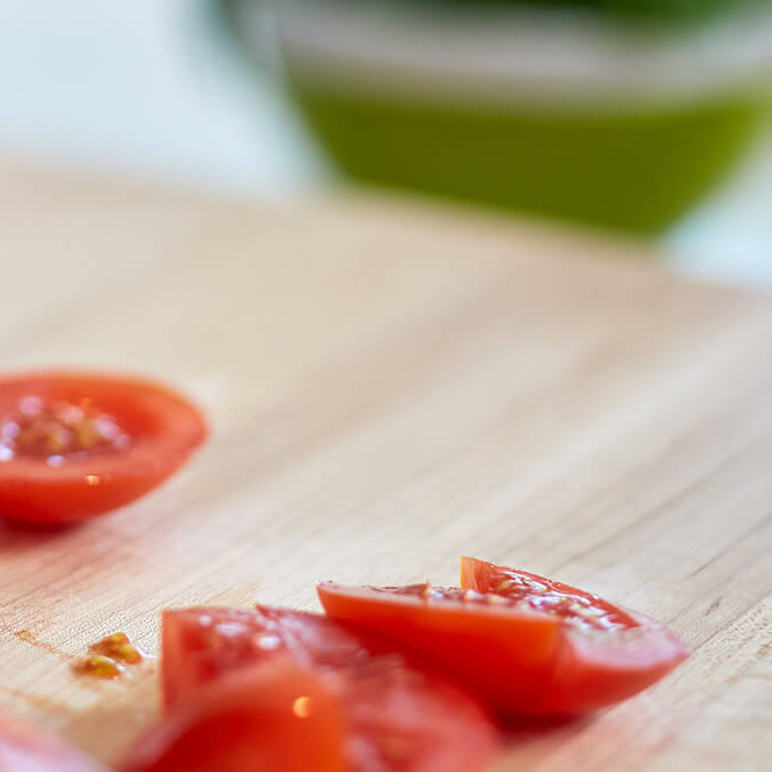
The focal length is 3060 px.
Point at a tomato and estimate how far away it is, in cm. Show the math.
Pixel: (520, 639)
Opposite edges: (320, 598), (671, 669)
Apparent size = √((671 − 320)² + (669 − 598)²) = 358 px
True size ≈ 5.1 cm
Distance from the camera = focal length × true size ÷ apparent size = 3060 × 5.1 ÷ 358 = 43.6 cm
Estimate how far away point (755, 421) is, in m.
0.532
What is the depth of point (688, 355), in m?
0.559
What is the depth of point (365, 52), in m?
0.665
